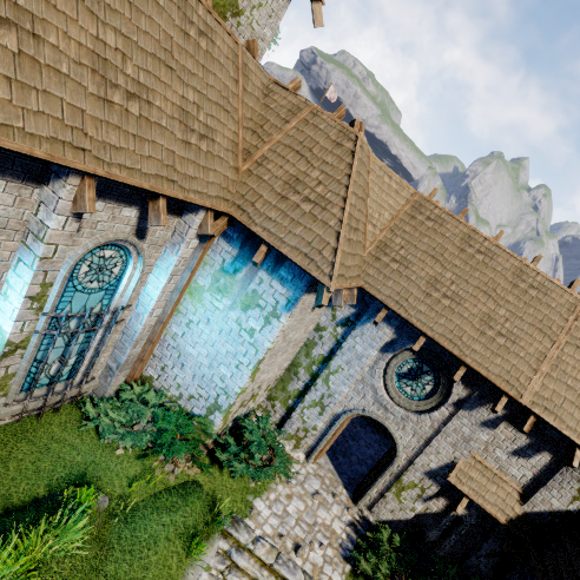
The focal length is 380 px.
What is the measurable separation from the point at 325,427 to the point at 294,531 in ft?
10.4

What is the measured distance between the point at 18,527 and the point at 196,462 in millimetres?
4005

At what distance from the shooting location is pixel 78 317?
8.16 metres

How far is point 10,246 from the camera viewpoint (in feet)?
19.9

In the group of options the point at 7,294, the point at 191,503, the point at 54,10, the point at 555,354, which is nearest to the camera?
the point at 54,10

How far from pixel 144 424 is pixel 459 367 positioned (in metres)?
8.46

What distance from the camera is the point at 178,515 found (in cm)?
825

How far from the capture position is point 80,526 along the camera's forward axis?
6497 millimetres

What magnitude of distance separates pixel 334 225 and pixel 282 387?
6178 millimetres

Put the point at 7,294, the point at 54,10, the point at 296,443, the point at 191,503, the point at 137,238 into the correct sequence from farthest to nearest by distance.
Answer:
1. the point at 296,443
2. the point at 191,503
3. the point at 137,238
4. the point at 7,294
5. the point at 54,10

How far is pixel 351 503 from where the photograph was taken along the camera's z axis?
1145 centimetres

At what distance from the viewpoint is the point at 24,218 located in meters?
5.98

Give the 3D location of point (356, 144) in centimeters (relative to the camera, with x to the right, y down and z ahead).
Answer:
(171, -359, 969)

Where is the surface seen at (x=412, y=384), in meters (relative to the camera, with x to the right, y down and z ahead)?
(3.74, 2.91, 10.98)

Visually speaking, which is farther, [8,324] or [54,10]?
[8,324]

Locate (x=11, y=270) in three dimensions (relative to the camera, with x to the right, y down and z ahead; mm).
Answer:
(-4264, -260, 6246)

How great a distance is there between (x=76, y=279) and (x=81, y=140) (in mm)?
2926

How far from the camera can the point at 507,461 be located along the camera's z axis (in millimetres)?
9847

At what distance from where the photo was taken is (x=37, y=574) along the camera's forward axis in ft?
19.2

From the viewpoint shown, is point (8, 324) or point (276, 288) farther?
point (276, 288)

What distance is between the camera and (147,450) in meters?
9.25

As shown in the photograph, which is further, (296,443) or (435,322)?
(296,443)

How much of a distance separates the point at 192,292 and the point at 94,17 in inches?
226
